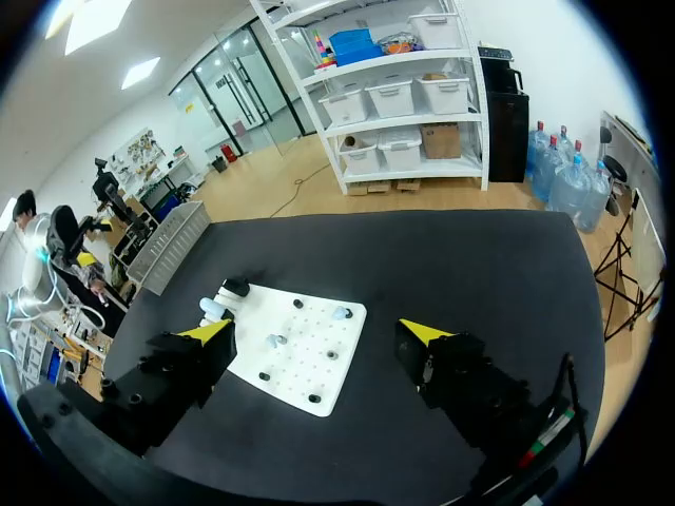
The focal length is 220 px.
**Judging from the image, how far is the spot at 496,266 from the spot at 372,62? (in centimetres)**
around 128.1 centimetres

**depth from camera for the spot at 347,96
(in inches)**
around 46.9 inches

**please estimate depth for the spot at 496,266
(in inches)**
around 9.8 inches

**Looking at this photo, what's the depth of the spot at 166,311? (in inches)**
around 17.9 inches

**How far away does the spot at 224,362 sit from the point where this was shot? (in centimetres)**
around 9.0 centimetres

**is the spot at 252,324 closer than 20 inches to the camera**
yes

